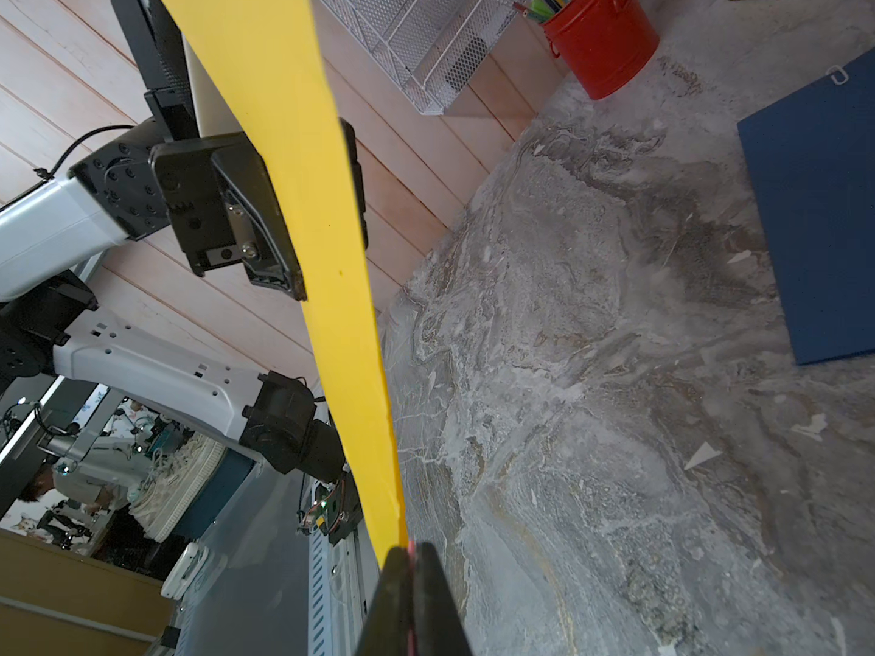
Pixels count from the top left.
Would moving the thin reddish clip a bit to the right, as the camera sees it, bring it sideways closer to the silvery paperclip?
yes
Would `dist(the silvery paperclip) < dist(the thin reddish clip)` evaluate to true, with dist measured from the camera?
no
To push the thin reddish clip toward the silvery paperclip, which side of the thin reddish clip does my hand go on, left or right, from the camera's view?
left
Suppose a sound pulse were emitted from the camera. Which would it hit later, the thin reddish clip or the silvery paperclip?
the silvery paperclip
Reading the picture downward from its upper edge, which comes last, the silvery paperclip or the thin reddish clip?
the thin reddish clip
